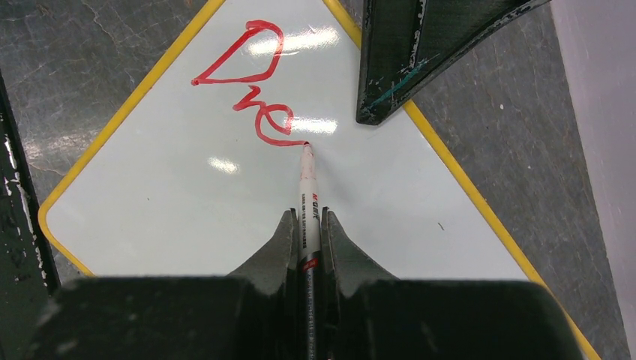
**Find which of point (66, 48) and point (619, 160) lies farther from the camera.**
Point (619, 160).

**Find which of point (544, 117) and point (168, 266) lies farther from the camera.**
Point (544, 117).

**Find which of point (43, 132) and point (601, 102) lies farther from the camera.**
Point (601, 102).

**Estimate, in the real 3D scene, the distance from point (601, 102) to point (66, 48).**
Approx. 699 mm.

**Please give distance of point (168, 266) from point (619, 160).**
Approx. 634 mm.

